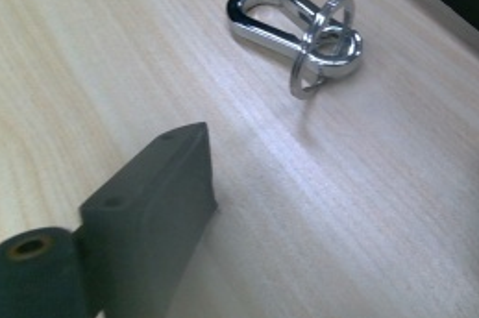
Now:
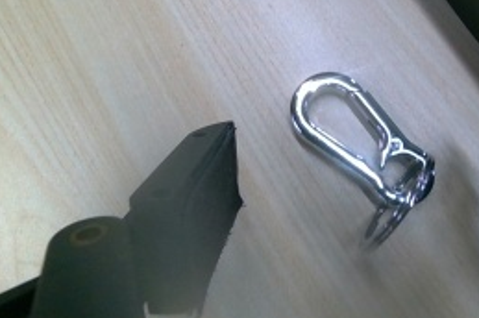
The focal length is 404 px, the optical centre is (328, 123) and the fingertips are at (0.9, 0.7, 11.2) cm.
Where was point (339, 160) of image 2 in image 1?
[272, 46]
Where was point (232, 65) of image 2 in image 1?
out of view
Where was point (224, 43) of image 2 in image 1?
out of view
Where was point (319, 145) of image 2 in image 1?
[252, 37]
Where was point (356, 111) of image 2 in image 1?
[287, 13]
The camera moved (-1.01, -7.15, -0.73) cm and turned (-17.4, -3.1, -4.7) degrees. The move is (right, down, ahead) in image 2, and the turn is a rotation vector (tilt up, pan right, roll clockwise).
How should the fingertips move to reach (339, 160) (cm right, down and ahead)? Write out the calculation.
Same point in image 1: (272, 46)
Lens distortion: small
With the camera's turn undone = (272, 46) rotated by (17.4, 3.1, 4.7) degrees = (302, -97)
Shift in y = -97 − 160 = -257 px
Pixels from centre = -97 − 123 = -220 px
Depth = (focal length × move down − pixels from centre × move ahead) ÷ shift = (404 × (-7.15) − (-220) × (-0.73)) ÷ (-257) = (-2888.6 − 160.6) ÷ (-257) = -3049.2 ÷ (-257) = 11.9 cm
Right of the camera = (x − centre x) × depth ÷ focal length = (339 − 328) × 11.9 ÷ 404 = 0.3 cm
Down from the camera = (y − centre y) × depth ÷ focal length = (160 − 123) × 11.9 ÷ 404 = 1.1 cm
Offset = (right, down, depth) − fingertips = (0.3, 1.1, 11.9) − (0.9, 0.7, 11.2) = (-0.6, 0.4, 0.7) cm
Between the fingers? maybe
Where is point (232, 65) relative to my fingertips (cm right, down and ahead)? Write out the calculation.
Same point in image 1: out of view, so can't triangulate
Depth ≈ 12.9 cm
Right of the camera = (x − centre x) × depth ÷ focal length = (232 − 328) × 12.9 ÷ 404 = -3.1 cm
Down from the camera = (y − centre y) × depth ÷ focal length = (65 − 123) × 12.9 ÷ 404 = -1.9 cm
Offset = (right, down, depth) − fingertips = (-3.1, -1.9, 12.9) − (0.9, 0.7, 11.2) = (-4.0, -2.6, 1.7) cm
Between the fingers? no
